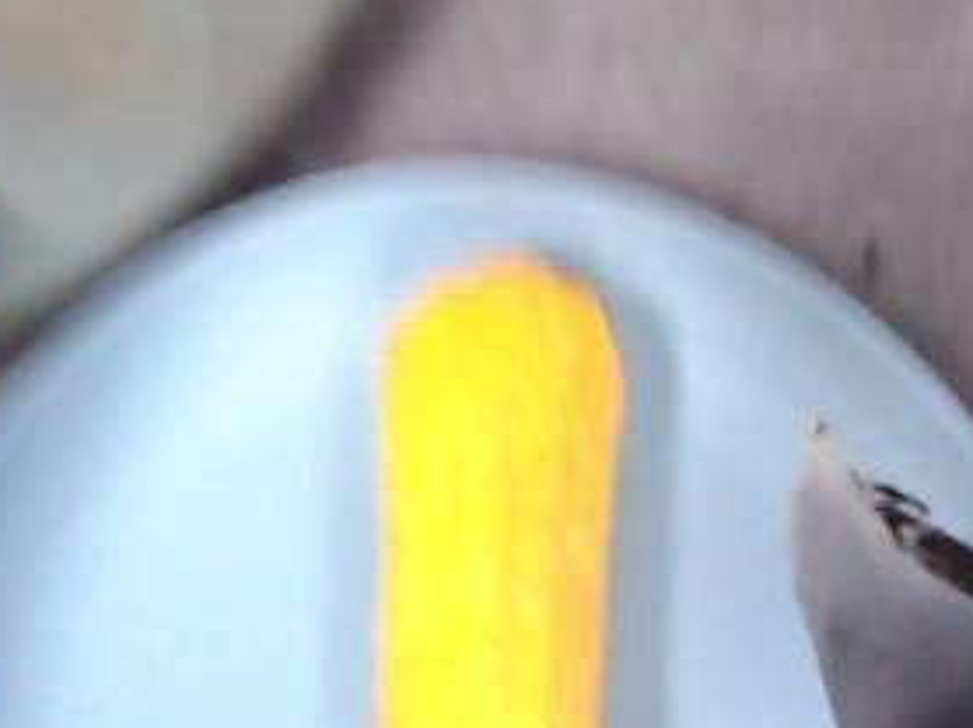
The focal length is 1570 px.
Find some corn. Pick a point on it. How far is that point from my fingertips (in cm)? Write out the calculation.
Where the fingertips would meet: pixel (258, 510), depth ≈ 13.4 cm
Corn: pixel (498, 383), depth ≈ 25.2 cm
Ahead = object depth - fingertip depth = 25.2 - 13.4 = 11.8 cm
Right of the fingertips ≈ 3.8 cm
Down from the fingertips ≈ 0.3 cm
Distance = √(ahead² + right² + down²) = √(11.8² + 3.8² + 0.3²) = 12.4 cm
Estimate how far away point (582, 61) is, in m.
0.316
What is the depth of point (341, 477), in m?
0.290
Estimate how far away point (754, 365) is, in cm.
27.2
